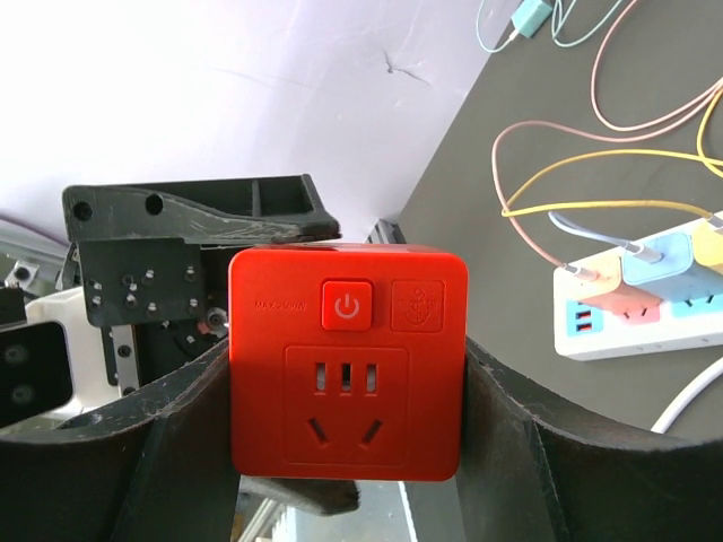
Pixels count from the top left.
Pixel <682, 251> appears at a camera distance of 24.9 cm.
Pixel <205, 484> lies at roughly 9.6 cm from the camera.
Of the two, pixel <136, 55> and pixel <228, 431>, the farther is pixel <136, 55>.
The segment joining pixel <517, 312> and pixel <682, 251> has a length of 21.6 cm.
The distance from the camera to pixel <632, 436> is 6.9 cm.
The distance of pixel <136, 55> from pixel <228, 431> is about 74.3 cm.
From where the picture was taken, pixel <150, 146> is about 75.2 cm away.
Pixel <517, 312> sits 45.8 cm from the camera.
